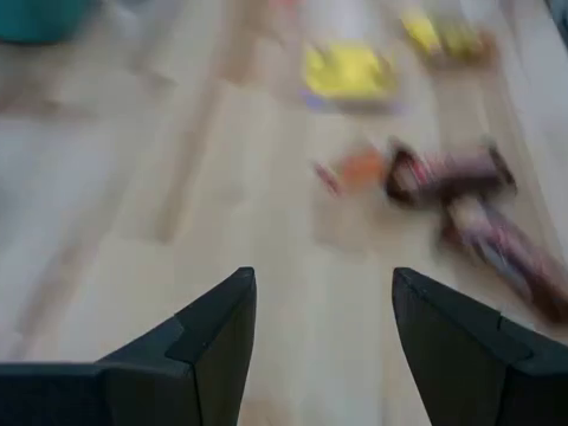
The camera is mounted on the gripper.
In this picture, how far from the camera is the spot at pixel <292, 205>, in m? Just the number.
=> 0.259
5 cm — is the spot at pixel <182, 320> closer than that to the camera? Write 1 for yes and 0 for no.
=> 0
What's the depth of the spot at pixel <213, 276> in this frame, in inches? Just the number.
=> 9.0
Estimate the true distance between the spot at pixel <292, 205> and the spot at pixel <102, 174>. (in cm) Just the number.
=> 13.3
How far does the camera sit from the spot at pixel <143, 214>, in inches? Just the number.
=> 9.8
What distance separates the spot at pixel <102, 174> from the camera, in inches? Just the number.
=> 10.5
